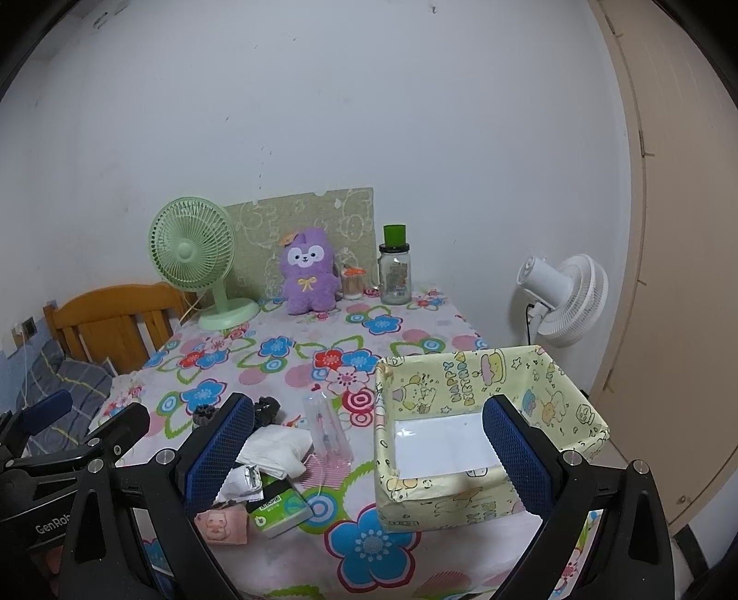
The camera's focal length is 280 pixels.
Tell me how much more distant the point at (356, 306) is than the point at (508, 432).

23.9in.

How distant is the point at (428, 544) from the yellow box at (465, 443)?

4.9in.

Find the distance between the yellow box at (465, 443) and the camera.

11.1in.

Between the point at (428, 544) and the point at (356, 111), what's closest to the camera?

The point at (428, 544).

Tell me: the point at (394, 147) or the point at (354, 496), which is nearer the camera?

The point at (354, 496).

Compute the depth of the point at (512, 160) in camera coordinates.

26.8in.

